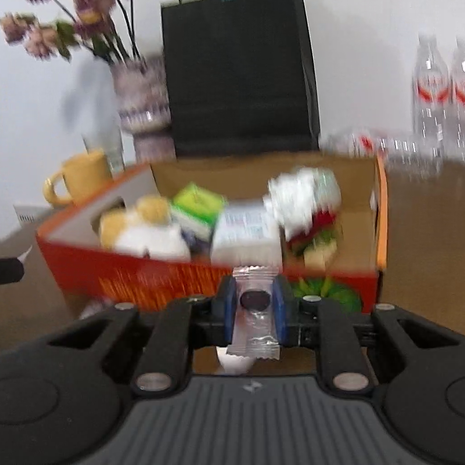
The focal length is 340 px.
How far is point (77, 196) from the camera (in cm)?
57.1
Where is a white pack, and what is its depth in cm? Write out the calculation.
Position in the image: (246, 234)
Endpoints: (213, 230), (280, 238)
Apparent size = sqrt((280 - 213)^2 + (238 - 230)^2) = 67 px
True size ≈ 6.5 cm
Distance = focal length * true size / apparent size = 340 * 6.5 / 67 = 33.0 cm
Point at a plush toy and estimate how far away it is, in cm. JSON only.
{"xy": [146, 227], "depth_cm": 32.8}
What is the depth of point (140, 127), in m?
0.621
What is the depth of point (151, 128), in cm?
62.4
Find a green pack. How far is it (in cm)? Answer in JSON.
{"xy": [198, 204], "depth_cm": 36.2}
